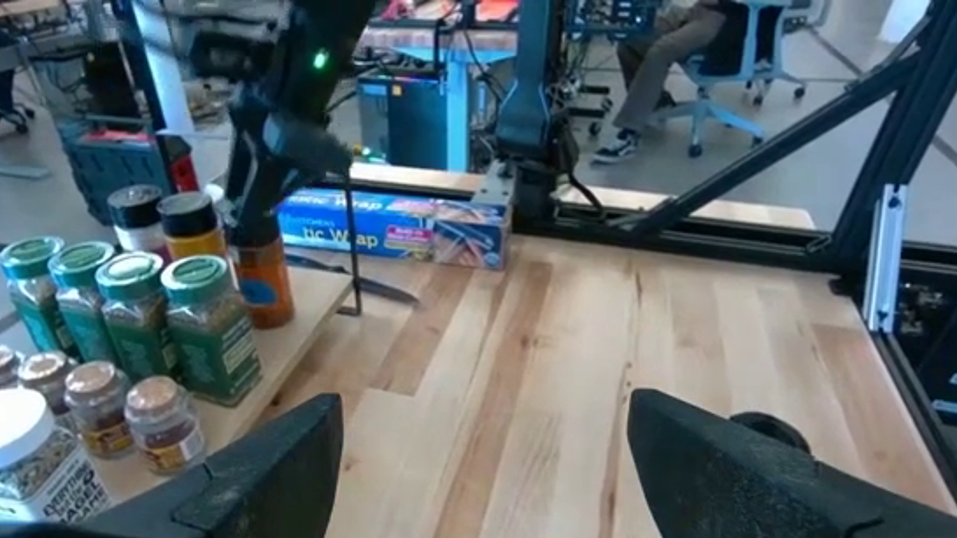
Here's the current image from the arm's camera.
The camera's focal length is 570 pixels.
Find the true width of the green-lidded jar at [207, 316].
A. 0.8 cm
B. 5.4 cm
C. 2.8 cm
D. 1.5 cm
B

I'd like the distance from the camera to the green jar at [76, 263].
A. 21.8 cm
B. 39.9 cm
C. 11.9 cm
B

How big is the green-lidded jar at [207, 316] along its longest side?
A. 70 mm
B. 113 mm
B

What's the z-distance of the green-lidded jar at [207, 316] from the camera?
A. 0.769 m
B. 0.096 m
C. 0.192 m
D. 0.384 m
D

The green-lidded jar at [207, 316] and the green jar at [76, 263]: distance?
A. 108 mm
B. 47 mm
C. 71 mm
A

